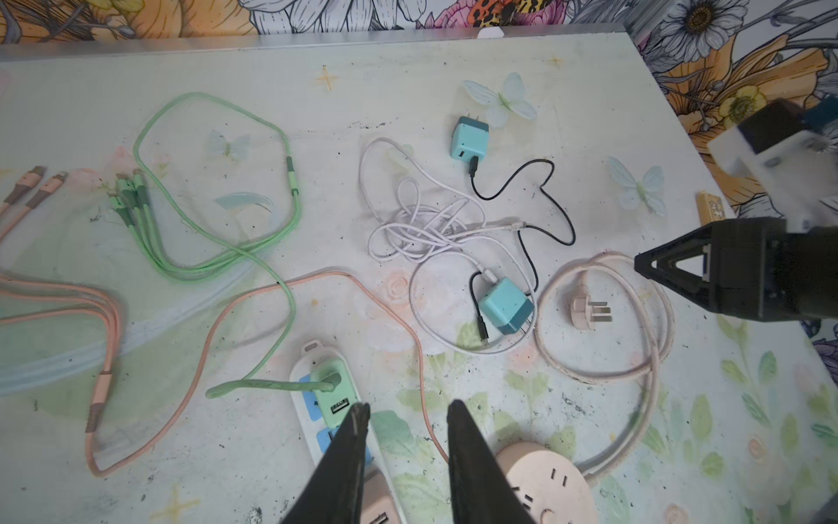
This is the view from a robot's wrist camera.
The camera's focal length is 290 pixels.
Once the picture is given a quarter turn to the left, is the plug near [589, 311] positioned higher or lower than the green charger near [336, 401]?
higher
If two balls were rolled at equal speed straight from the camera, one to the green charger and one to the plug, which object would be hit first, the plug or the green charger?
the green charger
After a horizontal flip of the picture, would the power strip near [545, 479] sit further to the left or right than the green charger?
left
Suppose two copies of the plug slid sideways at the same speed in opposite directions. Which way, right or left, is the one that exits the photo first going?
right
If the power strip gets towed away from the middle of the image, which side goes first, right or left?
right
